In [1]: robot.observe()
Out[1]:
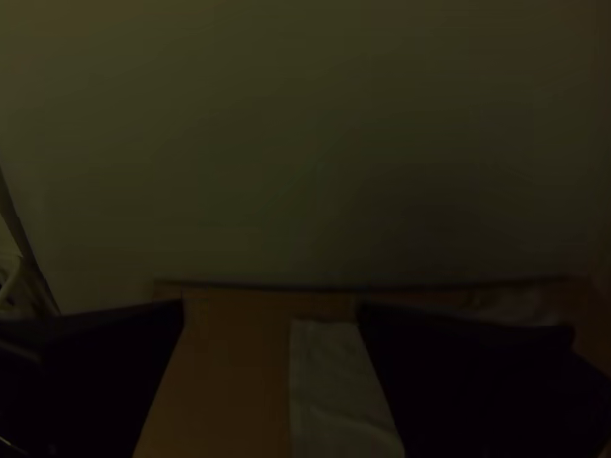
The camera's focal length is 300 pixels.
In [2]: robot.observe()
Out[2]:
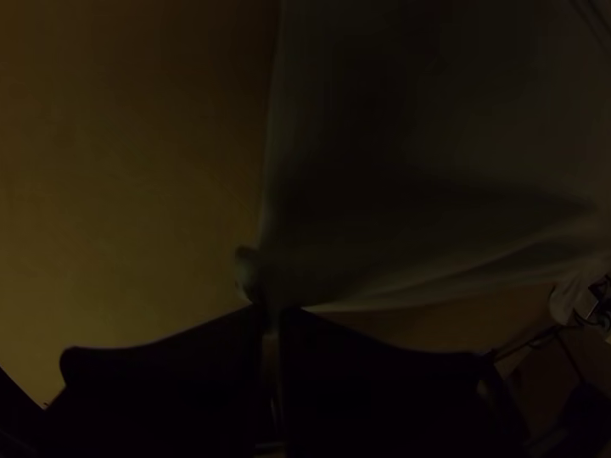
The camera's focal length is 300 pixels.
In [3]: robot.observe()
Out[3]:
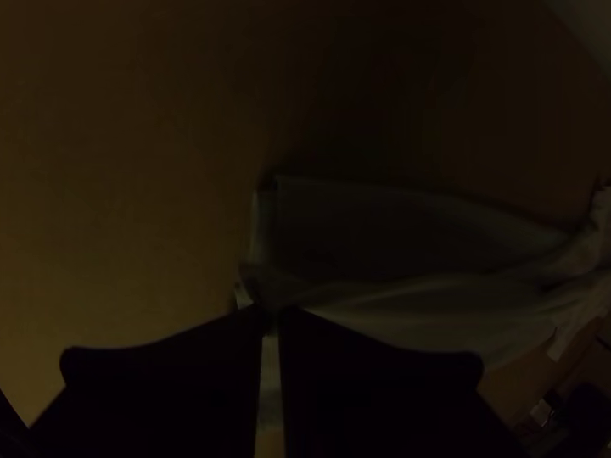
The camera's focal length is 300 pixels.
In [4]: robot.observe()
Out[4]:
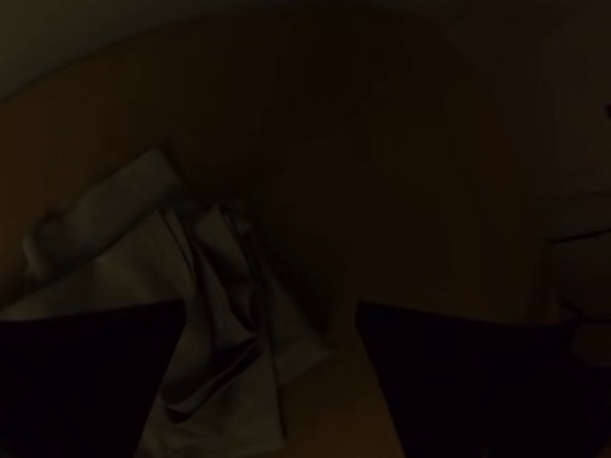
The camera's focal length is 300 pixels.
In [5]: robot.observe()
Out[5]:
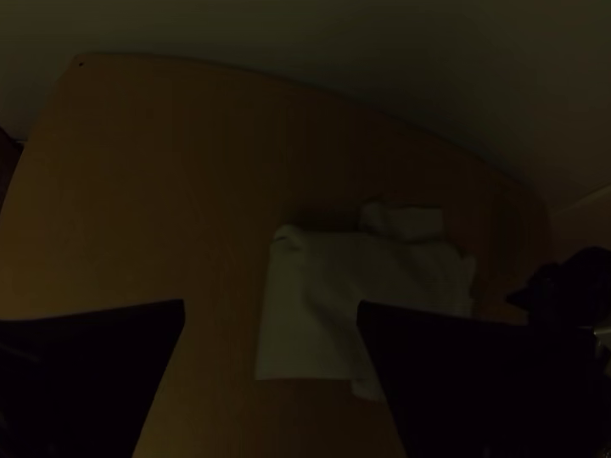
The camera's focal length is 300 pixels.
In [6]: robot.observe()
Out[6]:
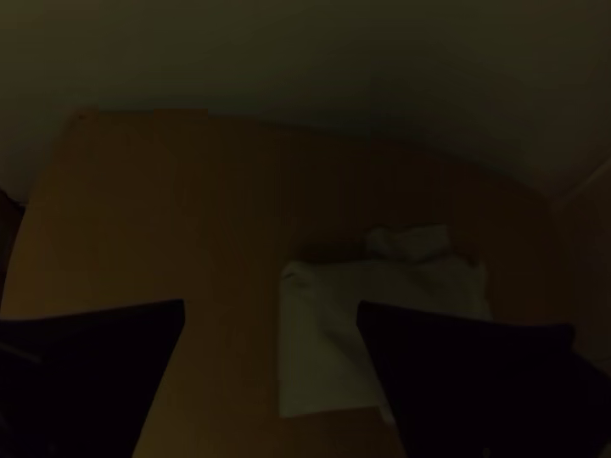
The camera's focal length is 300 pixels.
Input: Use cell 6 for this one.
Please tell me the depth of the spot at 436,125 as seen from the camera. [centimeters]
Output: Roughly 51.0 centimetres.
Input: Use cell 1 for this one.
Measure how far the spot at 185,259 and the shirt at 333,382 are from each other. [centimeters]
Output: It comes to 32.7 centimetres.
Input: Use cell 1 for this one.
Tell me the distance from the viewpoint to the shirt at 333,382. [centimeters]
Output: Depth: 38.7 centimetres.
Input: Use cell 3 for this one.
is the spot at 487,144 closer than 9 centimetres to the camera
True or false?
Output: false
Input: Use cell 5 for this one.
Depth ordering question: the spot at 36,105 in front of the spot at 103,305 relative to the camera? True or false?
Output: false
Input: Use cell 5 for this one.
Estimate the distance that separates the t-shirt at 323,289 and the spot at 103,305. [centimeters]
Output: About 23.1 centimetres, straight-line.
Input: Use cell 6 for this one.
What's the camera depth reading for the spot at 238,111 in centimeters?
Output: I'd say 44.8 centimetres.
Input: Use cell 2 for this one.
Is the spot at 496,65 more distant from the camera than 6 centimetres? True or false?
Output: true
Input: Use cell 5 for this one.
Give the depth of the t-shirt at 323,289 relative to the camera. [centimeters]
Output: 28.7 centimetres from the camera.
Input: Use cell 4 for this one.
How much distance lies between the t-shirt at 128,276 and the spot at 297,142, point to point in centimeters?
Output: Around 20.2 centimetres.
